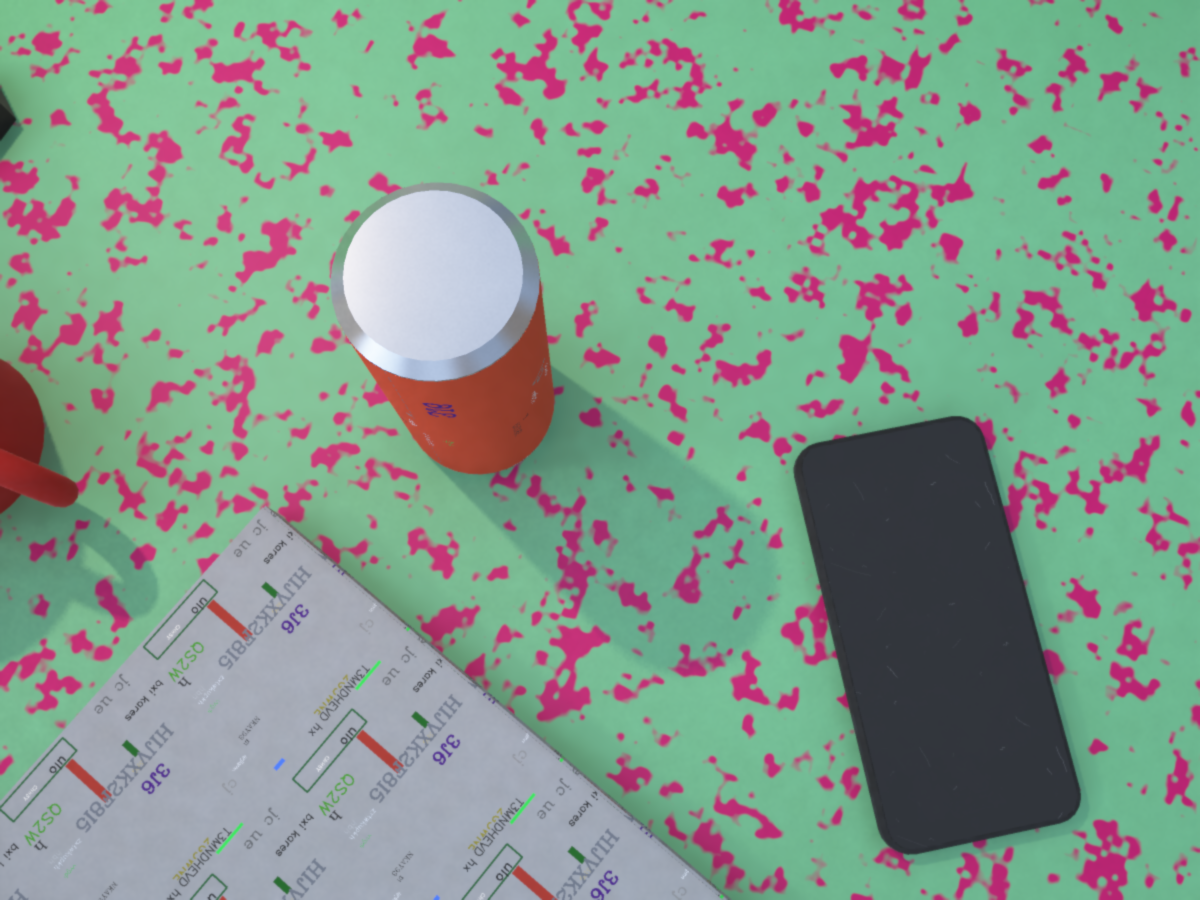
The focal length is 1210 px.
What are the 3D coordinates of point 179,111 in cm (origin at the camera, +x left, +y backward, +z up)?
(15.9, -45.6, 12.8)

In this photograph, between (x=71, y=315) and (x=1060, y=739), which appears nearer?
(x=1060, y=739)

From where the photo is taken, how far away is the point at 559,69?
461 mm

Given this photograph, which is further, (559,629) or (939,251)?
(939,251)

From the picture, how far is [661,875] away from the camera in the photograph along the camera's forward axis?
38.2cm

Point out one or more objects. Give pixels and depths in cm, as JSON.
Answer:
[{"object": "phone", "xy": [935, 636], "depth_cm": 41.0}]

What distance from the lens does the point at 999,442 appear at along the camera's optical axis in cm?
43.2

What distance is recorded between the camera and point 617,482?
1.405ft

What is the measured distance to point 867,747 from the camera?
40.2cm

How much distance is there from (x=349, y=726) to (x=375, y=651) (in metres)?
0.025

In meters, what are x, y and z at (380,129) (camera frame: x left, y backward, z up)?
(0.083, -0.455, 0.121)

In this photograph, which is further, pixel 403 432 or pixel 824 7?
pixel 824 7

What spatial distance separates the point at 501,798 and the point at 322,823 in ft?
0.188

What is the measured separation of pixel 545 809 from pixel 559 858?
0.016m

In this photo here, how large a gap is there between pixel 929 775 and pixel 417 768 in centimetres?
16.8

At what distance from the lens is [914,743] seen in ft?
1.321

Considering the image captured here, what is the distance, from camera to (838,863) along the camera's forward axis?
402 mm

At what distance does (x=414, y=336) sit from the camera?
0.299m
